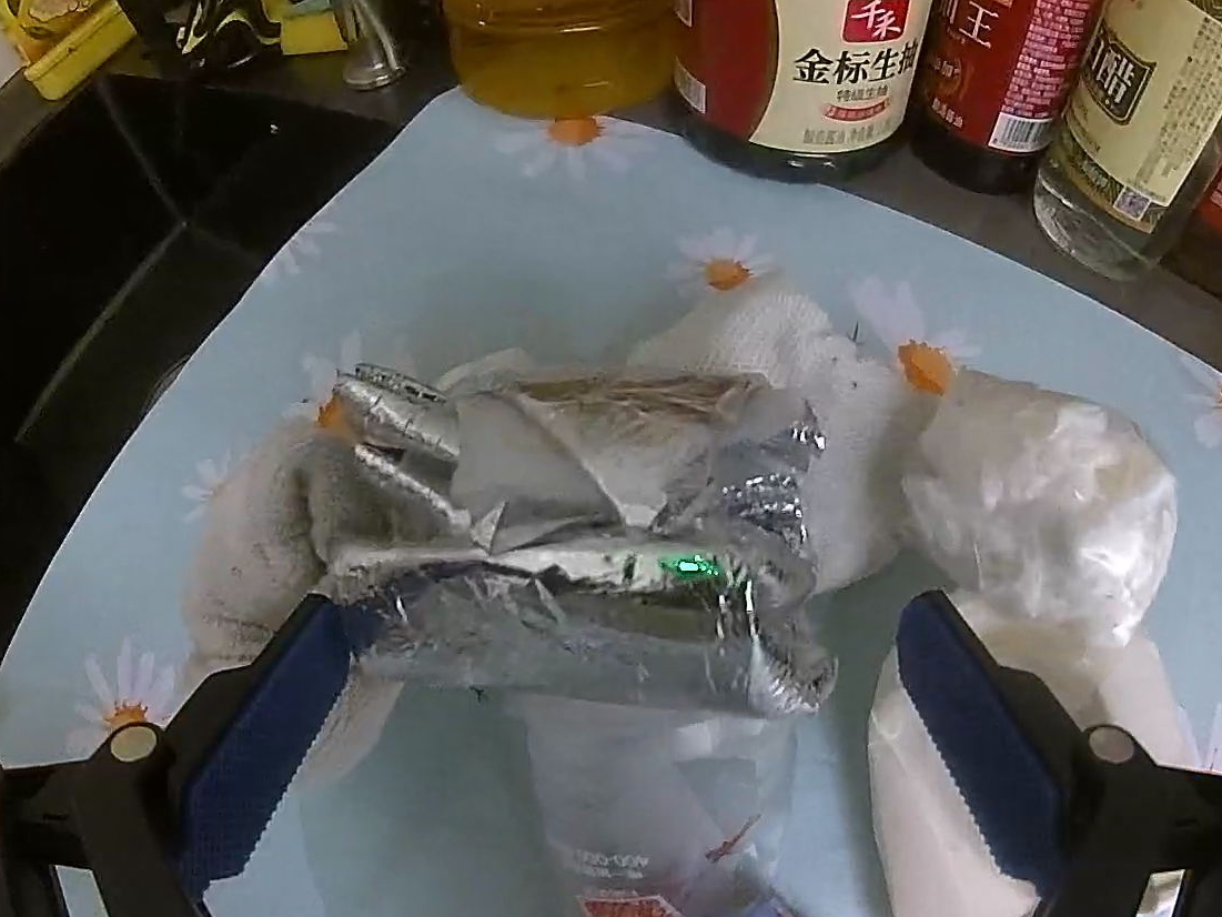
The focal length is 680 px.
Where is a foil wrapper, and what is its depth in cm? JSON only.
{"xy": [616, 548], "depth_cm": 9.0}
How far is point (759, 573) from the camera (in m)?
0.092
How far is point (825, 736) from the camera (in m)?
0.156
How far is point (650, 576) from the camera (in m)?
0.090
